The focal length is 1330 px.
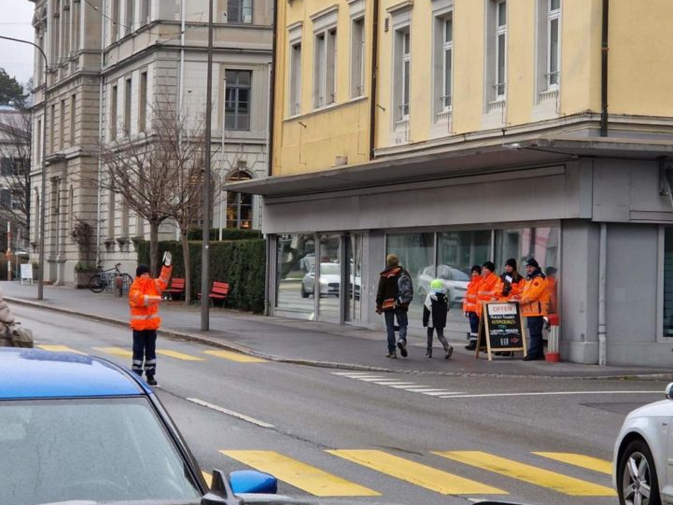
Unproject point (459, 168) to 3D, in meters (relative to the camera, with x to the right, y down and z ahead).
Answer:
(2.50, -1.71, 26.93)

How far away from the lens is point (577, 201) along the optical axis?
76.6 feet

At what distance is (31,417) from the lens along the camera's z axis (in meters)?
4.70

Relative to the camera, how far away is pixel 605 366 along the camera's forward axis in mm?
23177

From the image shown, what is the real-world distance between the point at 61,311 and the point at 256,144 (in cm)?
1528

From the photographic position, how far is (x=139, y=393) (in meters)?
5.00

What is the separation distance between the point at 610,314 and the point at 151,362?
909 centimetres

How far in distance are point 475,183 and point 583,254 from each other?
407cm

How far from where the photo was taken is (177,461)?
4.78 m

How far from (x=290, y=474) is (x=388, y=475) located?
0.83 m

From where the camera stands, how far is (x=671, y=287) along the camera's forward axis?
950 inches

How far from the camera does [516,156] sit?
24060 millimetres

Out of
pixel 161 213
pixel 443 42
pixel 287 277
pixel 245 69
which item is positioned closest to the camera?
pixel 443 42

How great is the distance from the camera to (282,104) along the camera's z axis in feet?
125

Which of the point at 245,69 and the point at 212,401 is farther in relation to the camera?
the point at 245,69

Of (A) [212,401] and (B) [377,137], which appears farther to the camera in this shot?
(B) [377,137]

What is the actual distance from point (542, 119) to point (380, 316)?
8809 mm

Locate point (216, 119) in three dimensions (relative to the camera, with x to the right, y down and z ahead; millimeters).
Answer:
(-4925, -5421, 54228)

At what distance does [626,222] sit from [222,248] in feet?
66.6

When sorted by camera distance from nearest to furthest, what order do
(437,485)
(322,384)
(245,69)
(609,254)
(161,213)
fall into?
(437,485)
(322,384)
(609,254)
(161,213)
(245,69)

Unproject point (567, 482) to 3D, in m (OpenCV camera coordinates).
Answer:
(1.96, 1.95, 11.25)

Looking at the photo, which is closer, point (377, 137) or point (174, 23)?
point (377, 137)

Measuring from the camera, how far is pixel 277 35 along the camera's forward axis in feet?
126
